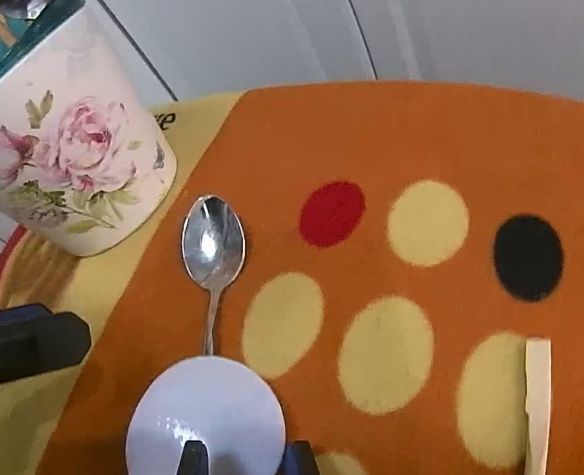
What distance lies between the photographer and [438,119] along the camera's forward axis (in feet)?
0.625

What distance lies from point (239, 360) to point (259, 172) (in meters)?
0.100

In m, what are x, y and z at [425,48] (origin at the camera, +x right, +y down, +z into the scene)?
(0.201, -0.293, 0.572)

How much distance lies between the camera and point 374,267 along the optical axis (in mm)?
151

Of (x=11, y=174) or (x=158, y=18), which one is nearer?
(x=11, y=174)

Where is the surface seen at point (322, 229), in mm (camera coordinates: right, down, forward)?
(12, -3, 171)

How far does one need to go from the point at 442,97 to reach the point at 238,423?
0.593 ft

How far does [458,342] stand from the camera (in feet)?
0.403

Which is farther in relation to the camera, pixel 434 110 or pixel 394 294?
pixel 434 110

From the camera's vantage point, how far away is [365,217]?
0.168m

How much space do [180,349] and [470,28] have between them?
0.575 metres

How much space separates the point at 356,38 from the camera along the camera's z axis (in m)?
0.608

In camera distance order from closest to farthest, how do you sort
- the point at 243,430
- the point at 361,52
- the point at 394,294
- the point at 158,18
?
the point at 243,430 < the point at 394,294 < the point at 361,52 < the point at 158,18

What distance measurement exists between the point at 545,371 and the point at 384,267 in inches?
2.63

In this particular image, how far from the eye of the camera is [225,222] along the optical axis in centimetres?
17.7

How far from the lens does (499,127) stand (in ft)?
0.576

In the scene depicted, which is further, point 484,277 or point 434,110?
point 434,110

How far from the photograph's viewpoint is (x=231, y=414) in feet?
0.399

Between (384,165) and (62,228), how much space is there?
0.527ft

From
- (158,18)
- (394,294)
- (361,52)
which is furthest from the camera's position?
(158,18)

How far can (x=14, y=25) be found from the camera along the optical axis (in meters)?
0.197

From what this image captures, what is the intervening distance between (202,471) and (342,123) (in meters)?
0.173

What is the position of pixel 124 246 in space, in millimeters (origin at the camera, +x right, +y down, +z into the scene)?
(-88, 2, 214)
